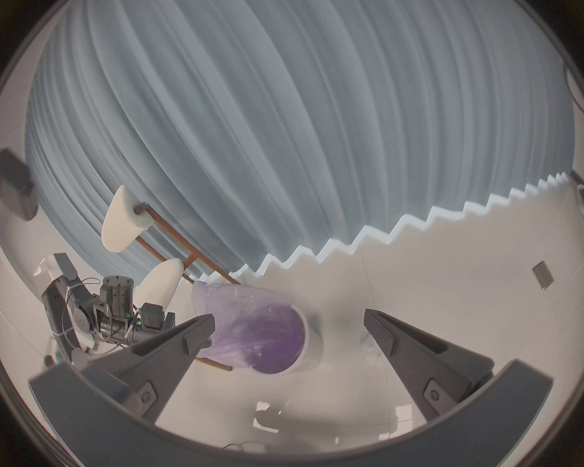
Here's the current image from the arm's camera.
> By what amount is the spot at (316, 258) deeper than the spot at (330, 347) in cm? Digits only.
33.2
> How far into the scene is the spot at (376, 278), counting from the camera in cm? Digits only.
62.8
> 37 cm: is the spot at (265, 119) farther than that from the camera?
Yes.
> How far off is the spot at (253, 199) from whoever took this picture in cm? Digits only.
69.8
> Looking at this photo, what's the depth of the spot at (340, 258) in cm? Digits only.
78.2
